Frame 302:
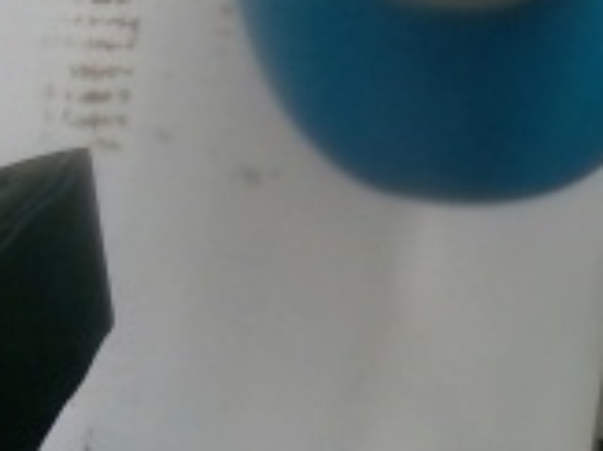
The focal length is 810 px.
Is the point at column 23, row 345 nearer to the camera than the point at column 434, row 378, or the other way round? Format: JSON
{"estimate": "point at column 23, row 345"}

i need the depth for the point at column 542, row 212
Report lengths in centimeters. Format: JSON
{"estimate_cm": 33.9}

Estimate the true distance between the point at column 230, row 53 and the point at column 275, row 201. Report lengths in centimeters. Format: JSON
{"estimate_cm": 6.9}

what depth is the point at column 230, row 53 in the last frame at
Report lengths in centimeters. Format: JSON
{"estimate_cm": 35.8}

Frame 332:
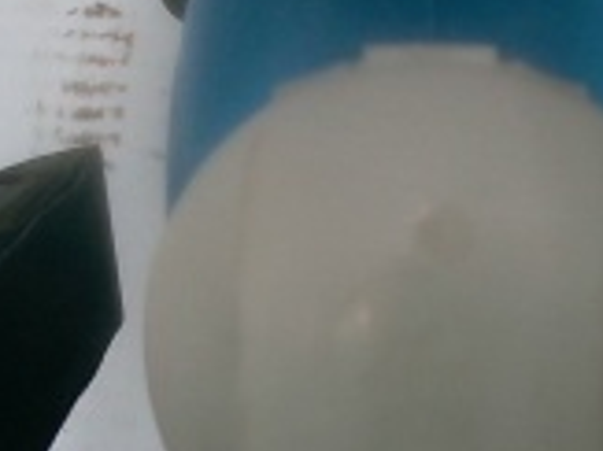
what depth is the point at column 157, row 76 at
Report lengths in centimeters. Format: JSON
{"estimate_cm": 35.2}

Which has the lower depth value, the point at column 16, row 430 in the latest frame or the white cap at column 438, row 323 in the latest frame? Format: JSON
{"estimate": "white cap at column 438, row 323 in the latest frame"}

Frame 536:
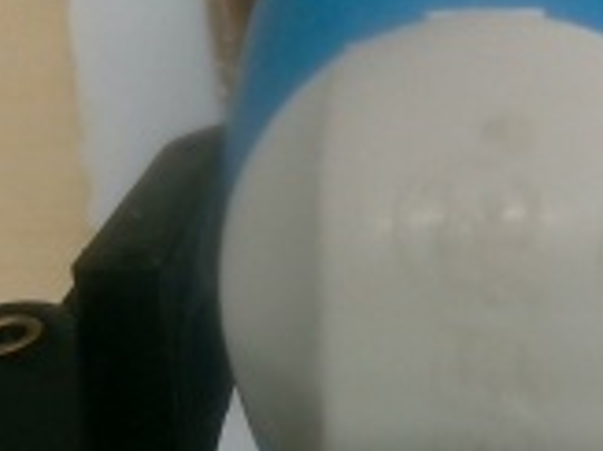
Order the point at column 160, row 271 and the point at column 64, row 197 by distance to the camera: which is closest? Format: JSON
{"estimate": "point at column 160, row 271"}

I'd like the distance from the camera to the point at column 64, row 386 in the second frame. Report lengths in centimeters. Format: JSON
{"estimate_cm": 10.4}

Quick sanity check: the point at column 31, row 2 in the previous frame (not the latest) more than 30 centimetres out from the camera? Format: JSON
{"estimate": true}

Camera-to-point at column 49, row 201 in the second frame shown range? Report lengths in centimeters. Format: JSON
{"estimate_cm": 9.8}

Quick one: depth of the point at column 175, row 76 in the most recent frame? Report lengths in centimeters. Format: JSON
{"estimate_cm": 33.5}

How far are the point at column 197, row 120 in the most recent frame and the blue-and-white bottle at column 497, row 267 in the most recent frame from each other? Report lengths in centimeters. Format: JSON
{"estimate_cm": 28.9}

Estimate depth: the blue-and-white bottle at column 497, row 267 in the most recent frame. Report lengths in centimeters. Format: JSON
{"estimate_cm": 5.2}

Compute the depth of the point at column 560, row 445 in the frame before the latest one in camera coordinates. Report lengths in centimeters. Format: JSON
{"estimate_cm": 5.1}

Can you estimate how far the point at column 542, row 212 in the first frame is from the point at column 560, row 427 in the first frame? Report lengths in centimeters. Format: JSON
{"estimate_cm": 9.3}

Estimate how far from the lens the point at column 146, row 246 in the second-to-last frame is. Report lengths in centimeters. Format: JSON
{"estimate_cm": 36.0}

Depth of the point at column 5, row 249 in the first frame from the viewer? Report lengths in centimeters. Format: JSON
{"estimate_cm": 7.9}

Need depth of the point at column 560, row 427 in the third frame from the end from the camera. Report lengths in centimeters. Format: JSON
{"estimate_cm": 34.6}

